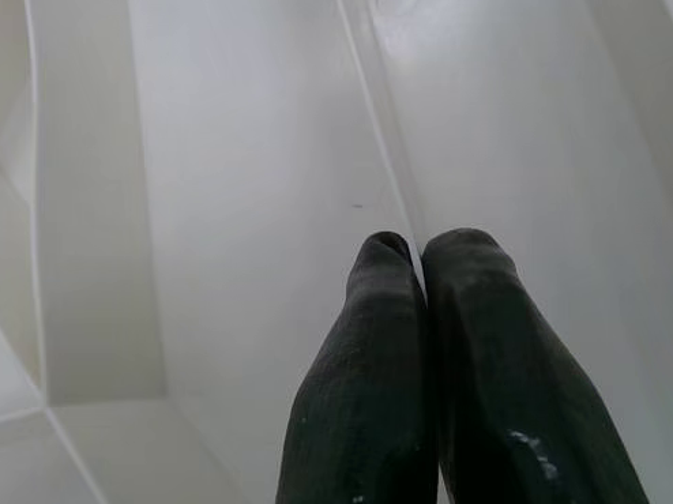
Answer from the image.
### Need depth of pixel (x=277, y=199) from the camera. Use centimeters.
15.2 cm.

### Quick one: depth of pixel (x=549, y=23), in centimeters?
13.2 cm.

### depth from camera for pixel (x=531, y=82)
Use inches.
5.3 in.

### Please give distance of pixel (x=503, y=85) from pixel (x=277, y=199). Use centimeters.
6.6 cm.

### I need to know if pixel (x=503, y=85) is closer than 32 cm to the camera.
Yes.

